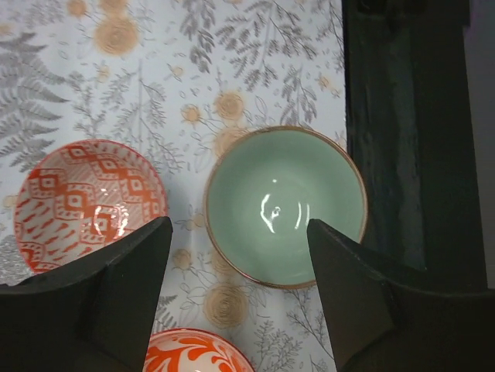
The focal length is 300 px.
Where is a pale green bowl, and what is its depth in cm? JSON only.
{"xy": [284, 176], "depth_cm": 25.7}
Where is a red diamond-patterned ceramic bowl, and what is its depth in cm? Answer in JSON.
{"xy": [93, 191], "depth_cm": 27.4}
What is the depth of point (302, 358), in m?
0.27
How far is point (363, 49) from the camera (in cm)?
30.9
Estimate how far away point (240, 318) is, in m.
0.27
